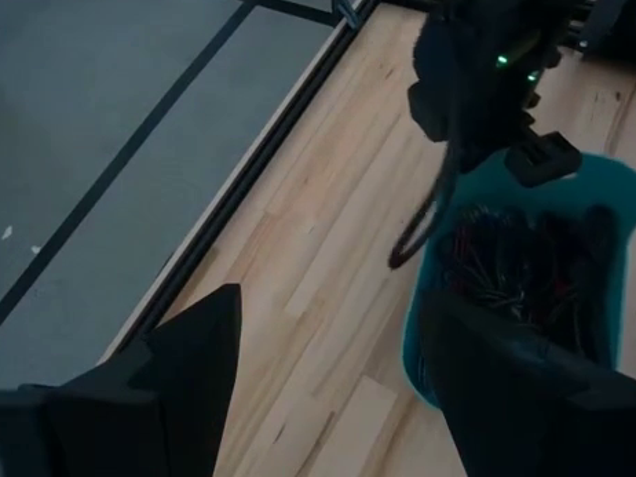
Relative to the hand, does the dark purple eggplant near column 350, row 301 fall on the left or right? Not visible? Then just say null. null
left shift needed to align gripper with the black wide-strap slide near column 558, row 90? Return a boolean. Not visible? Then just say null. null
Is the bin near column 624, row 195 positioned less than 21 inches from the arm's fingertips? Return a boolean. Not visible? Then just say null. True
